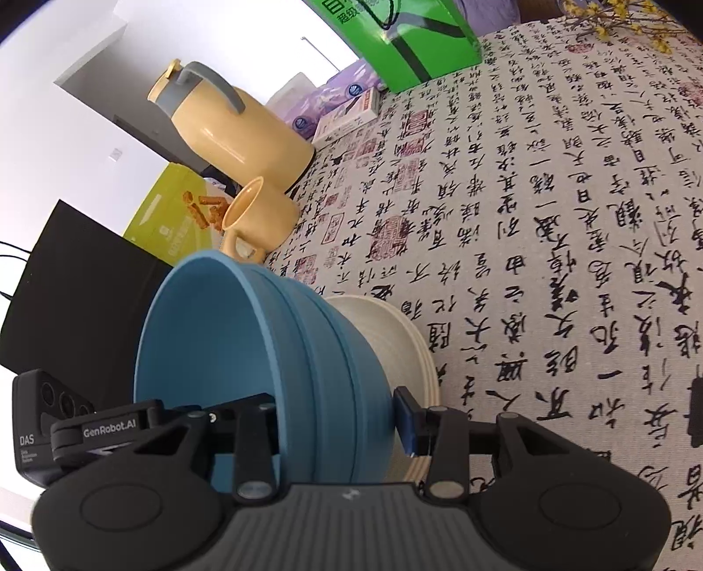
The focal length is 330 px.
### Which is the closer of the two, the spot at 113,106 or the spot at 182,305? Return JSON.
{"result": "spot at 182,305"}

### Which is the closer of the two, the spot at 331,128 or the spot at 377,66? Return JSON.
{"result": "spot at 377,66"}

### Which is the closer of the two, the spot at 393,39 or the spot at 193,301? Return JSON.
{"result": "spot at 193,301"}

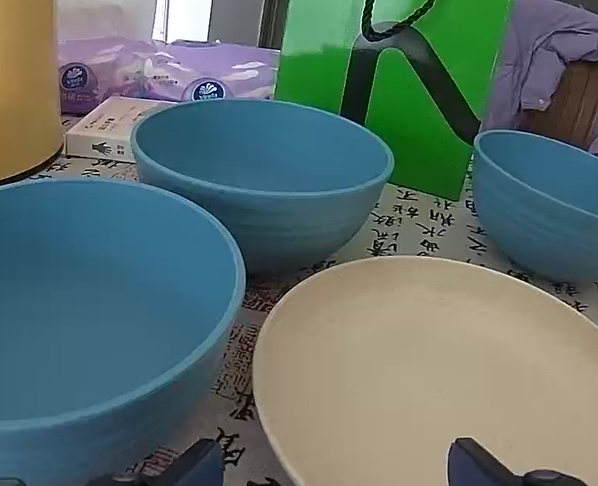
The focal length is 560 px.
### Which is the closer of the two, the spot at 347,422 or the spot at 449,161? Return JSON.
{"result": "spot at 347,422"}

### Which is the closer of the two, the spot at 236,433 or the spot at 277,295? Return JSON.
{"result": "spot at 236,433"}

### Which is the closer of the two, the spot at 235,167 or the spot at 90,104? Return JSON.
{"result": "spot at 235,167"}

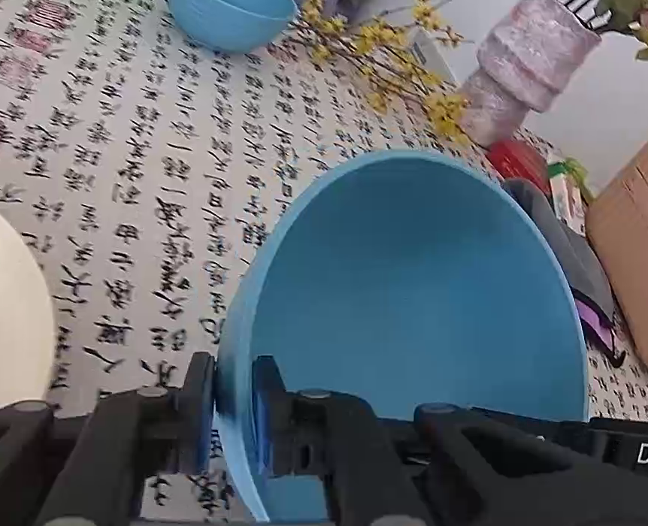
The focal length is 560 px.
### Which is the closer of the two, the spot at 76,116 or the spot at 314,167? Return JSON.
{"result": "spot at 76,116"}

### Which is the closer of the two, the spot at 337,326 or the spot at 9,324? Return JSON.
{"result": "spot at 337,326"}

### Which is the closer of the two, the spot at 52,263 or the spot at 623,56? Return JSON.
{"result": "spot at 52,263"}

